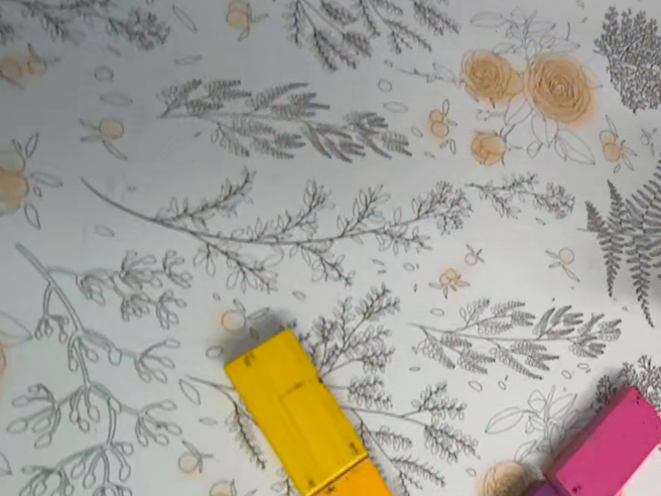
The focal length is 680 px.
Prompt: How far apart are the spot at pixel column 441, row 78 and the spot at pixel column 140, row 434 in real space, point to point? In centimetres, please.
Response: My estimate is 20.5 cm.

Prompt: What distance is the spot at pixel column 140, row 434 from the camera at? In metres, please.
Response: Estimated at 0.292 m.

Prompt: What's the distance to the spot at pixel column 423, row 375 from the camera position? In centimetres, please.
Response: Its depth is about 30.8 cm.

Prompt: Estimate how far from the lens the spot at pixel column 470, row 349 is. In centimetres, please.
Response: Roughly 31.4 cm from the viewpoint.

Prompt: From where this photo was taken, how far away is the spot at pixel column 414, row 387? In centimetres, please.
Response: Around 30.6 cm.

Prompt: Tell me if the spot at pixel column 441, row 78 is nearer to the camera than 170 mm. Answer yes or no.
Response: no

